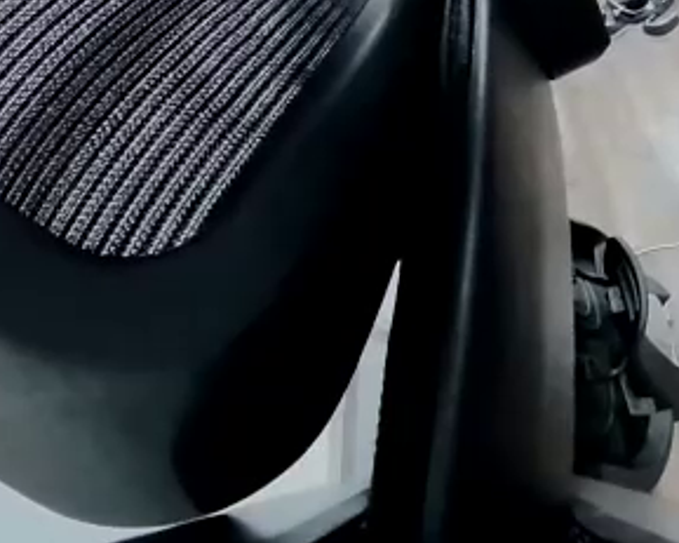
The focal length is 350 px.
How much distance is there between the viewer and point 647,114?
2.964 feet

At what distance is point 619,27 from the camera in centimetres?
109.5

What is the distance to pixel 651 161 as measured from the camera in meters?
0.851

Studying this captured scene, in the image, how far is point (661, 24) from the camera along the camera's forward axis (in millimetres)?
901

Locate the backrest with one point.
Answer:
(466,280)

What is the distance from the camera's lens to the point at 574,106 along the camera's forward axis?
1199mm

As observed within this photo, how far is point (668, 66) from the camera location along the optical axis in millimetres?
865
